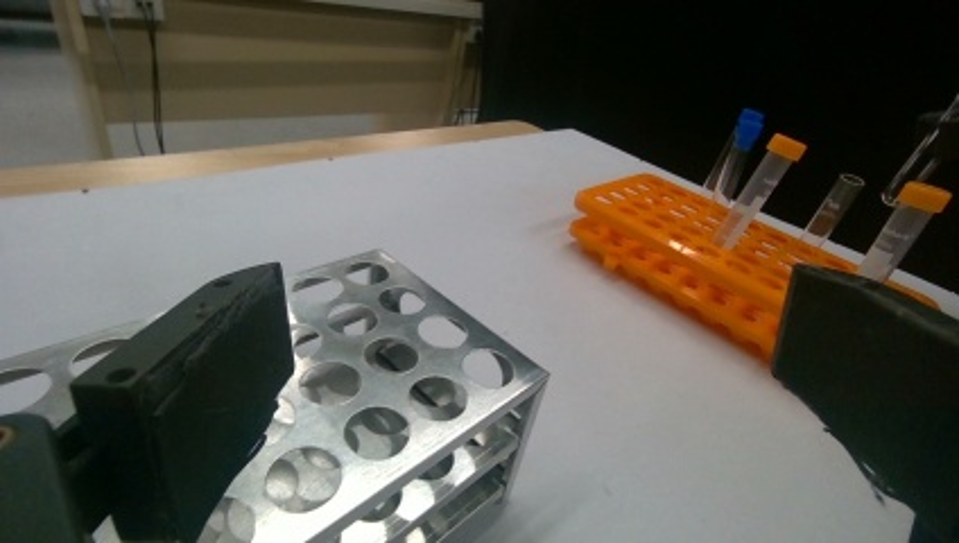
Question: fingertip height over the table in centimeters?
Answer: 14 cm

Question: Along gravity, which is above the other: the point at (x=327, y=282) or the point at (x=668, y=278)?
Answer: The point at (x=327, y=282)

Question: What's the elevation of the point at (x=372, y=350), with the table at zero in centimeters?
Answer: 7 cm

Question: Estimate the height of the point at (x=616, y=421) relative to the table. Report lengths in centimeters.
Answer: 0 cm

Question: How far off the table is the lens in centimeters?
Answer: 20 cm

